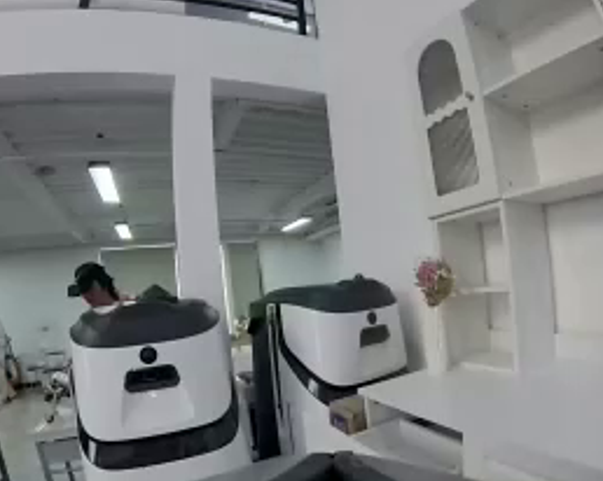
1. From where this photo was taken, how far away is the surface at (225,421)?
1081 mm.
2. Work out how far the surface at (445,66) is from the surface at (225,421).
1384 mm.
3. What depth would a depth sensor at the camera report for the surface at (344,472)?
88 mm.
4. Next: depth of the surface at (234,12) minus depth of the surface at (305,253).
-3985 mm.
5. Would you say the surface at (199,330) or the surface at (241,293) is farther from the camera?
The surface at (241,293).
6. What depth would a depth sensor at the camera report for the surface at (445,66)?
1068 mm.
